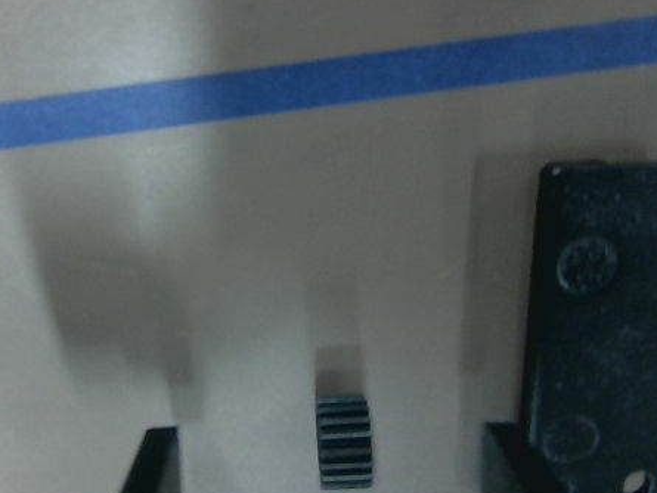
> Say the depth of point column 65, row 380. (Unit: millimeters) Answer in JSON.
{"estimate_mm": 164}
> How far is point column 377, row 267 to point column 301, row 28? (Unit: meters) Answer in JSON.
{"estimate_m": 0.057}
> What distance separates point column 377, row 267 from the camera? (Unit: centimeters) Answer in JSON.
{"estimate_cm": 16.1}
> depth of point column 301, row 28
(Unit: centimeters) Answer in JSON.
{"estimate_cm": 13.9}
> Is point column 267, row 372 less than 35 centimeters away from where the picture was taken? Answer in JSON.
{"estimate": true}
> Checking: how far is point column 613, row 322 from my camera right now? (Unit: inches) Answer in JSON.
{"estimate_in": 6.3}
